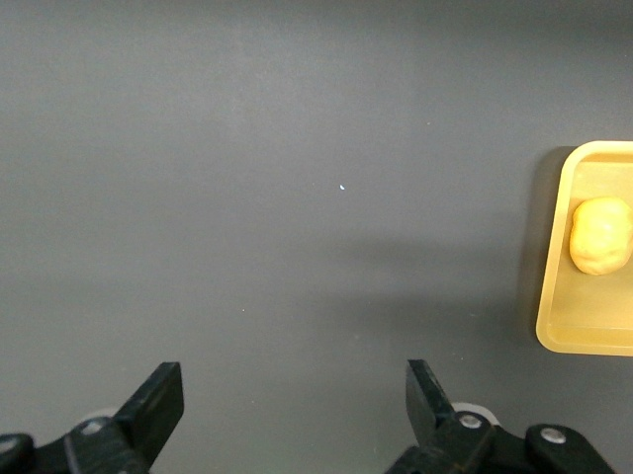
What's the range from the camera to point x=578, y=369?
Answer: Point x=578, y=369 sits about 20.6 inches away.
Point x=46, y=360 or point x=215, y=22, which one's closer?
Answer: Point x=215, y=22.
From the camera, how far is point x=20, y=220?
Answer: I'd say 20.4 inches.
From this vantage point, how far off is point x=574, y=378?
Answer: 20.7 inches from the camera.
